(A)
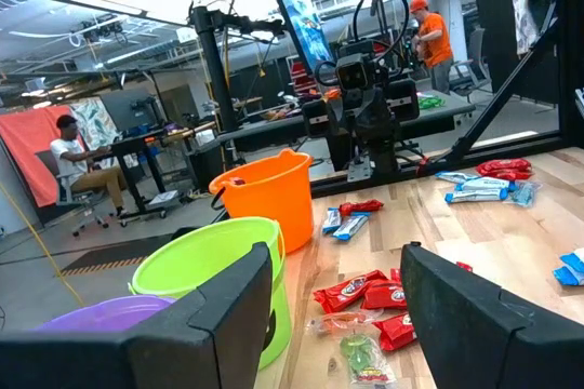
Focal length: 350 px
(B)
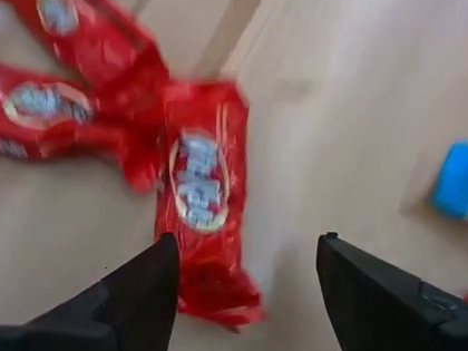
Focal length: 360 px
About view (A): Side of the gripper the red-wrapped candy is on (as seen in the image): right
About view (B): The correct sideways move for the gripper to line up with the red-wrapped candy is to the left.
